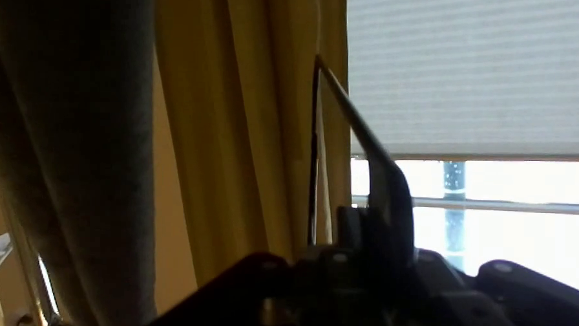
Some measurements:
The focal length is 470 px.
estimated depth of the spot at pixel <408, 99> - 117.4 centimetres
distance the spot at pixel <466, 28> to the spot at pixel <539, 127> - 27.5 centimetres
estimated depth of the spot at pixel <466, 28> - 107.7 centimetres
